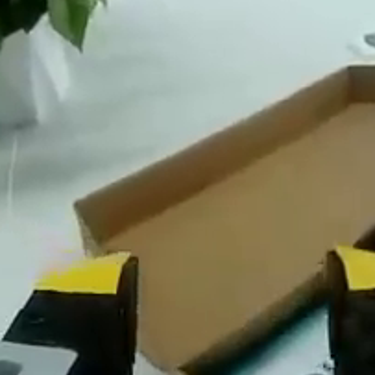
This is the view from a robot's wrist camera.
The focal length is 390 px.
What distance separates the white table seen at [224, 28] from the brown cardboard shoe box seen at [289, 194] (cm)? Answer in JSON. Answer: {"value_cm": 35.9}
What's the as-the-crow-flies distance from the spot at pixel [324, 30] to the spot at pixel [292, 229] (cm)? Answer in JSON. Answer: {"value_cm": 38.7}
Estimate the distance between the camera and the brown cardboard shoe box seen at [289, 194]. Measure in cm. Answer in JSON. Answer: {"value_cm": 27.8}
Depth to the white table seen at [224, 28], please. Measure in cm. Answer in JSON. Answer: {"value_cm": 54.3}
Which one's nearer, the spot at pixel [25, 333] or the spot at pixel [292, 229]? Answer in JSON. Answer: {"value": "spot at pixel [25, 333]"}
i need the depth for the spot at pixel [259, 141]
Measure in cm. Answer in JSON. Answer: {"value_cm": 34.4}
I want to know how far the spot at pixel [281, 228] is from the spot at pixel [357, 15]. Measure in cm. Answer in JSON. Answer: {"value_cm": 44.6}
